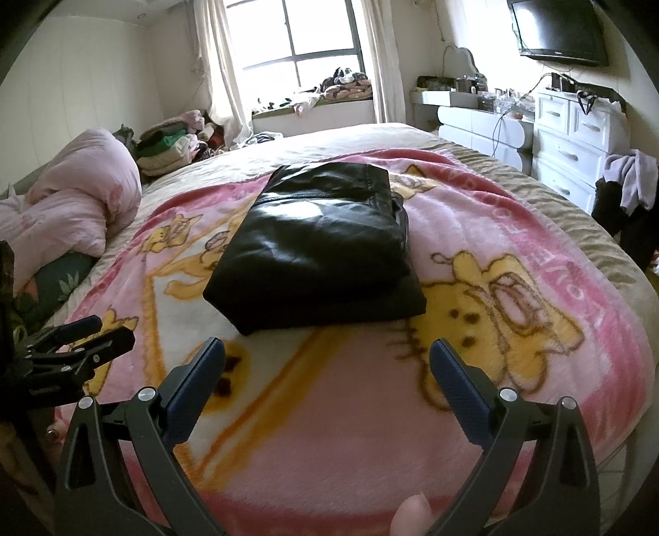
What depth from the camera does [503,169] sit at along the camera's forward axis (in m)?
0.55

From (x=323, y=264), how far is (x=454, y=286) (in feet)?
0.50

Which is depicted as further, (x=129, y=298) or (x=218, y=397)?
(x=129, y=298)

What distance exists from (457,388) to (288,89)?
132.57 inches

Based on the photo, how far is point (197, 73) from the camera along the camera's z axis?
73.95 inches

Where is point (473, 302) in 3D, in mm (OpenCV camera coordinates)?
(148, 32, 225)

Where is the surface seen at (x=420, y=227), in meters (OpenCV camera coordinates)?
(0.142, -0.066, 0.363)

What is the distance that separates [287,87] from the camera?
2513mm

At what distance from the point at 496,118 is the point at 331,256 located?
1.72 meters

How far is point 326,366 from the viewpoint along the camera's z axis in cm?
21.5

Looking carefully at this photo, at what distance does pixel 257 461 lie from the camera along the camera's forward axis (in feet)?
0.48

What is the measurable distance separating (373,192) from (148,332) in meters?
0.37

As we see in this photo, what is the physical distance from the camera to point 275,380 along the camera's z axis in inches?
8.23

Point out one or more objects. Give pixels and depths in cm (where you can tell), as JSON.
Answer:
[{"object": "wall-mounted television", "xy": [560, 30]}, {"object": "pink cartoon-print blanket", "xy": [514, 230], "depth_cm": 32.1}, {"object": "bunched pink duvet", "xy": [78, 205]}, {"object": "beige cover", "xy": [370, 134]}, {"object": "black leather garment", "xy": [321, 247], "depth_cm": 21.9}]

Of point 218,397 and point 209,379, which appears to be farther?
point 218,397

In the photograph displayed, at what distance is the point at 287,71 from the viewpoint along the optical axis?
244.6 cm

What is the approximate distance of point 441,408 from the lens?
0.16 m

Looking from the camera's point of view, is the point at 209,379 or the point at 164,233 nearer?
the point at 209,379
